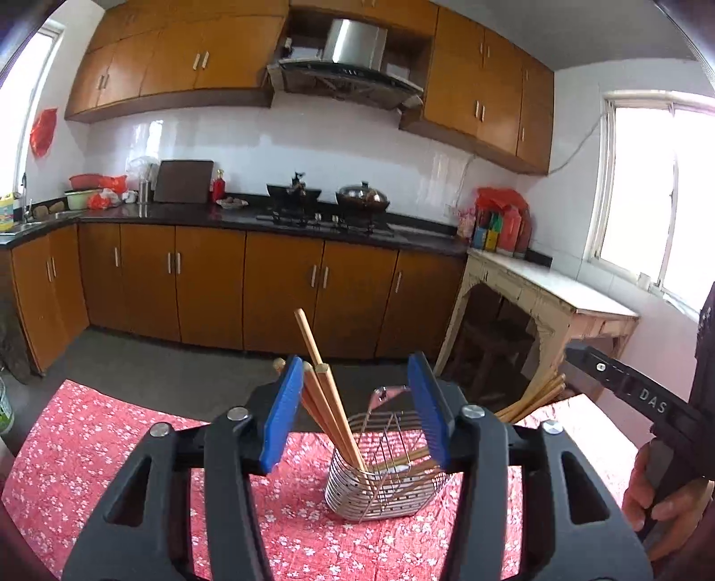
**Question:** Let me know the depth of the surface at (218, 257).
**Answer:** 1.19 meters

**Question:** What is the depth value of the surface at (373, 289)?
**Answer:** 1.41 meters

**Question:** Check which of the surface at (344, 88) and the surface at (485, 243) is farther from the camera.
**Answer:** the surface at (485, 243)

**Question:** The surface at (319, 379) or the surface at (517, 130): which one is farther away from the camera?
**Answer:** the surface at (517, 130)

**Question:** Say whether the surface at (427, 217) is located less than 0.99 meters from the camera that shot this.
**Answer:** no

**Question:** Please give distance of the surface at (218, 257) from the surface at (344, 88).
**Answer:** 1.17 meters

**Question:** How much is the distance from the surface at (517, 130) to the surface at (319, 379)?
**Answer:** 2.02 meters

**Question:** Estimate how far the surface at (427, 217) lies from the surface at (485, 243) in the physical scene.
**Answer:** 0.47 meters

